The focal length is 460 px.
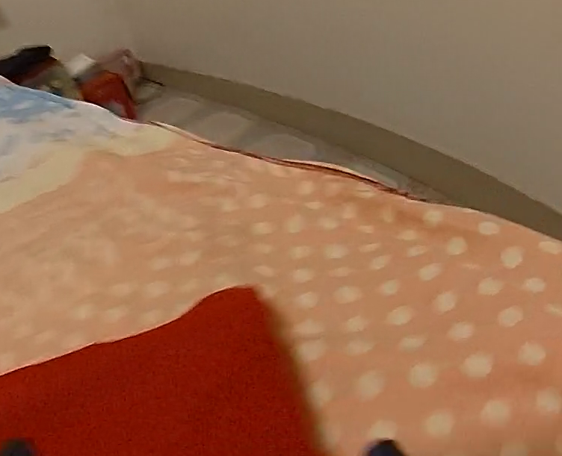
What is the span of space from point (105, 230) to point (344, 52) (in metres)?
1.056

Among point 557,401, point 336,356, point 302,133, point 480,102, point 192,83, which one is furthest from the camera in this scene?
point 192,83

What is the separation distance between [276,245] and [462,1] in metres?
0.870

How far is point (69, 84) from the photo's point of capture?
1470 mm

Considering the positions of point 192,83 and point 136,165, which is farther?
point 192,83

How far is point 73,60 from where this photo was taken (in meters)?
1.598

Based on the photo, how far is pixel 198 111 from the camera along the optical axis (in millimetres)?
1713

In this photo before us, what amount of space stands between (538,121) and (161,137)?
0.849m

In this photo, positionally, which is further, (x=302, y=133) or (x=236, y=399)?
(x=302, y=133)

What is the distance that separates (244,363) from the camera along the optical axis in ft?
0.593

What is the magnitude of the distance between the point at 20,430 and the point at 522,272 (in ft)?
0.799

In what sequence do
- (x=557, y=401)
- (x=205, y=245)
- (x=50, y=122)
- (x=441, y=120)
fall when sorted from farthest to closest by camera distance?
(x=441, y=120), (x=50, y=122), (x=205, y=245), (x=557, y=401)

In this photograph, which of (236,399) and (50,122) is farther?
(50,122)

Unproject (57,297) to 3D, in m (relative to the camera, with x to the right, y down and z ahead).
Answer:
(-0.127, 0.037, 0.238)

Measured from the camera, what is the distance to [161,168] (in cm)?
32.8

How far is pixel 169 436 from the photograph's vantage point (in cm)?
16.0

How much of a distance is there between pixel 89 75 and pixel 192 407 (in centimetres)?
171.4

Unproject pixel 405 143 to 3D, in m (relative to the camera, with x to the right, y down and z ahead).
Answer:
(0.347, -0.241, 1.236)

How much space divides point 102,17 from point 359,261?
1926 mm

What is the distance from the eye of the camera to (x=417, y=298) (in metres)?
0.205

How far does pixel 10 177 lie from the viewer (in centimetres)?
36.3

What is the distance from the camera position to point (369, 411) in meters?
0.163

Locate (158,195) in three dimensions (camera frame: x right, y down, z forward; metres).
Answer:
(-0.081, -0.023, 0.300)
